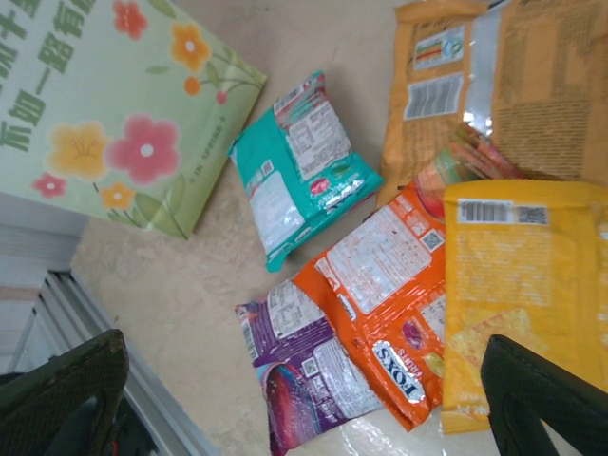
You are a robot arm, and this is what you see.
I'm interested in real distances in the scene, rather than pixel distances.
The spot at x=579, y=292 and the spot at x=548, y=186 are 6.1 cm apart.
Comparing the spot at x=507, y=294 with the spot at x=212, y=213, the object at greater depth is the spot at x=212, y=213.
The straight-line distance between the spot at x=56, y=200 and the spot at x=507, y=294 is 34.9 cm.
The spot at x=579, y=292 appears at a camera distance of 19.7 cm.
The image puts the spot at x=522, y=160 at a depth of 23.4 cm.
